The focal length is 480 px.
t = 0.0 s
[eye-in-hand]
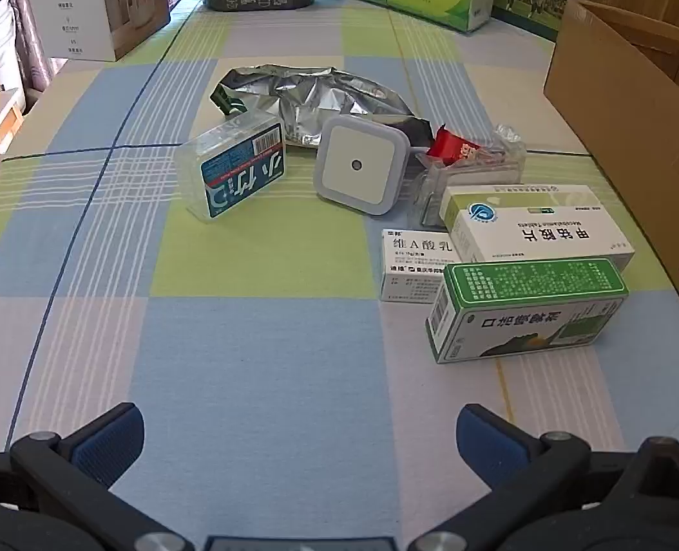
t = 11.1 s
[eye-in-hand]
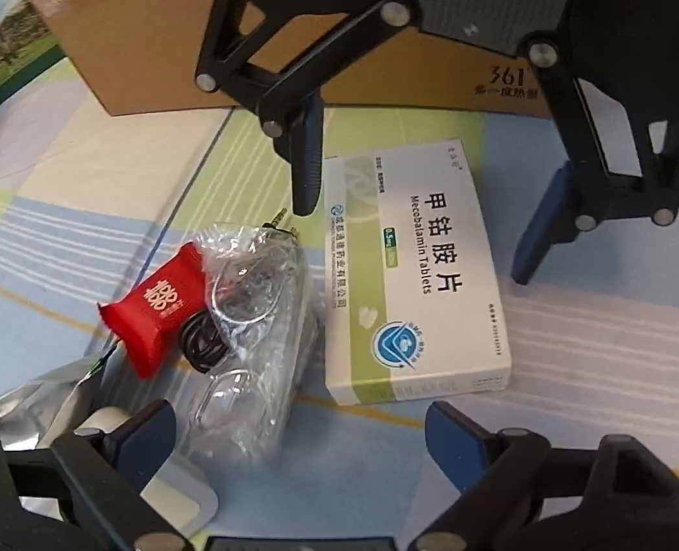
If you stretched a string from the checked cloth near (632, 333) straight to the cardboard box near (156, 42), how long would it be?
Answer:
31.4 centimetres
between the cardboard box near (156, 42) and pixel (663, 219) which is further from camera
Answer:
the cardboard box near (156, 42)
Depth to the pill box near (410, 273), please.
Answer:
19.4 centimetres
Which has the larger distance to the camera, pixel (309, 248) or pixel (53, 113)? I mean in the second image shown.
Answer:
pixel (53, 113)
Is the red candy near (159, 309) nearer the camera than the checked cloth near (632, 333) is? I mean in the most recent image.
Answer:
no
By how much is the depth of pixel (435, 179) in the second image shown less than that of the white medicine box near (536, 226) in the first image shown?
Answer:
6.6 centimetres
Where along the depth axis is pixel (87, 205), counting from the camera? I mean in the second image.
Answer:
29.6 centimetres
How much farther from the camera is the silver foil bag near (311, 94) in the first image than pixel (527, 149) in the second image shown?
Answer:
11.5 centimetres
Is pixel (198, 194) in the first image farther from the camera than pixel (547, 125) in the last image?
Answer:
yes
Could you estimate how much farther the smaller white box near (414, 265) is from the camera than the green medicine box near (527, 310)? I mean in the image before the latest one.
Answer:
4.3 centimetres
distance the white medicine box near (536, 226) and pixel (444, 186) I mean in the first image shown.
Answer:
6.5 centimetres
